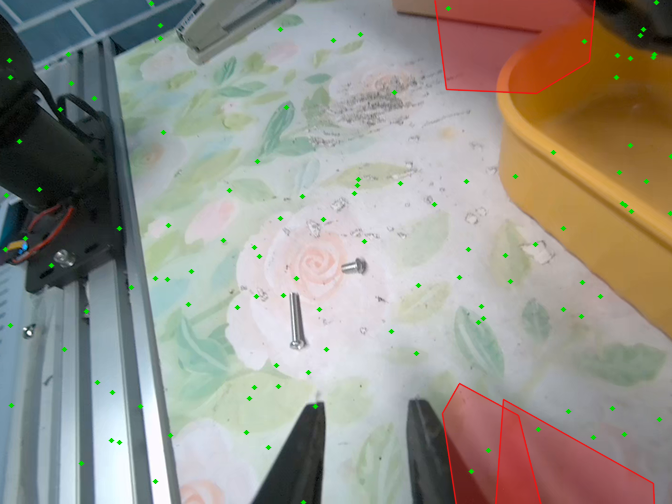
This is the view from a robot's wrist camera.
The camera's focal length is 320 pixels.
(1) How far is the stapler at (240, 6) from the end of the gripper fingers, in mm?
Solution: 443 mm
